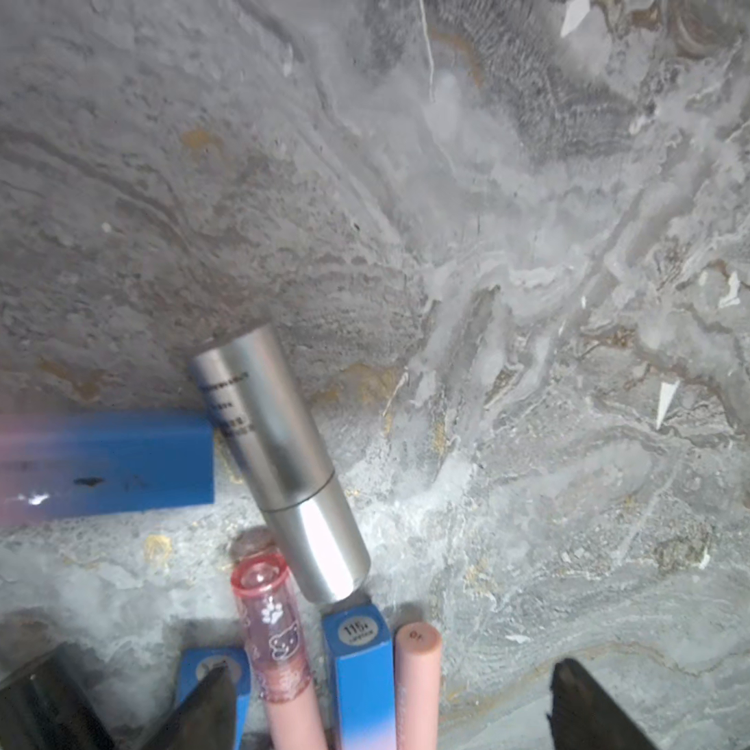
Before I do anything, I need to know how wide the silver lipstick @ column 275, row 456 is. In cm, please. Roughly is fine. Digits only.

2

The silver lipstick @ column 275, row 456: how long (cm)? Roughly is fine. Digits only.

7

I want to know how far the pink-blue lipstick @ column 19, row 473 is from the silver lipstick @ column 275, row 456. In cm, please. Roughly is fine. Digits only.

5

